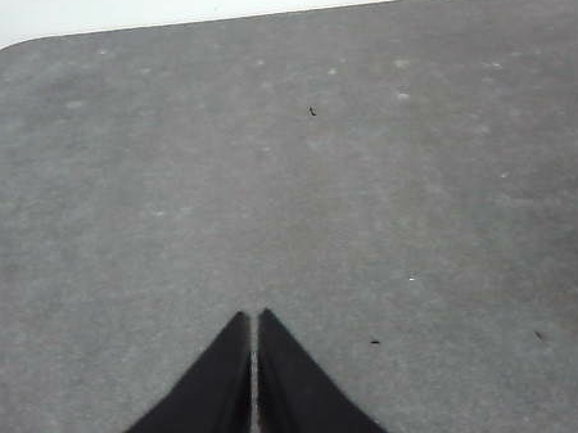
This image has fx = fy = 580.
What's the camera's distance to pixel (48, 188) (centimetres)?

39.7 cm

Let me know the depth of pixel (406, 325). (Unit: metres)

0.279 m

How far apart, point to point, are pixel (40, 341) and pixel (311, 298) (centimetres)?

13.4 cm

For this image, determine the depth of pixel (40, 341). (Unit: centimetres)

28.2 cm

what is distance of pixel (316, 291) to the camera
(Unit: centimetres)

30.1 cm

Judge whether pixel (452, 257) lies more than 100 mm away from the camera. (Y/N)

Y

